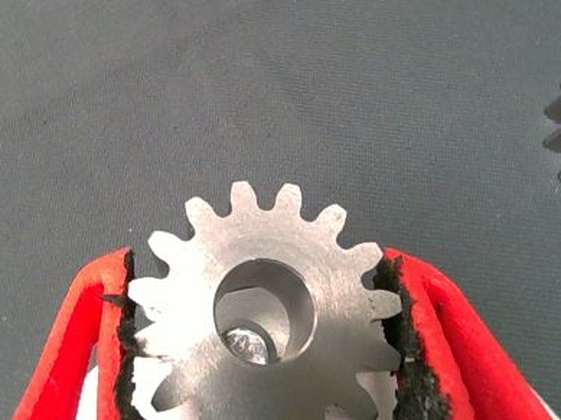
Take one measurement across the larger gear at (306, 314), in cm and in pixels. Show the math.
Actual span: about 3.8 cm
Endpoints: (140, 347), (398, 297)
Span in the image = sqrt((398 - 140)^2 + (347 - 297)^2) = 263 px
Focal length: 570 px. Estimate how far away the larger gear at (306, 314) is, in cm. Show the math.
Depth = focal length * actual span / span in the image = 570 * 3.8 / 263 = 8.2 cm
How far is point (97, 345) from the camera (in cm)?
8.2
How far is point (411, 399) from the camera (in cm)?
7.7
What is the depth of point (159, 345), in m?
0.078
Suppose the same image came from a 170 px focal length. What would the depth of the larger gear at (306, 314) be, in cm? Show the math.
Depth = focal length * actual span / span in the image = 170 * 3.8 / 263 = 2.5 cm
